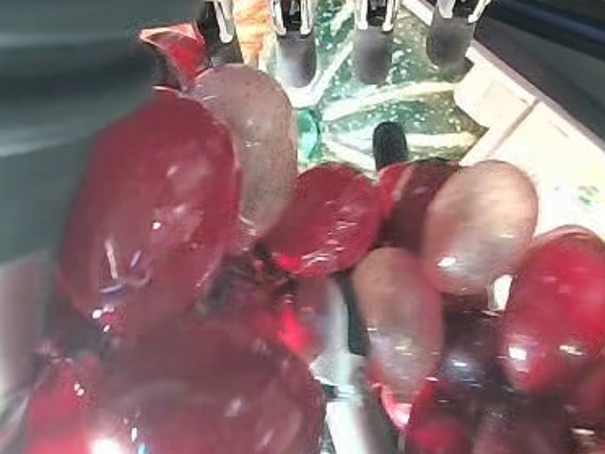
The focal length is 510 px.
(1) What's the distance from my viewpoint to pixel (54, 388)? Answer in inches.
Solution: Estimated at 3.0 inches.
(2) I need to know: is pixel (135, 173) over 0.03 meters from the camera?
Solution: yes
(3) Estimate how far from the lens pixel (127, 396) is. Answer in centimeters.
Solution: Approximately 7.5 centimeters.
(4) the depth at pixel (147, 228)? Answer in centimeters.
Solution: I'd estimate 7.2 centimeters.
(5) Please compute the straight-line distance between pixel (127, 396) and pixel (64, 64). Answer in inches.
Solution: Around 1.8 inches.
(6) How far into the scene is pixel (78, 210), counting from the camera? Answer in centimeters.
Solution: It's 6.8 centimeters away.
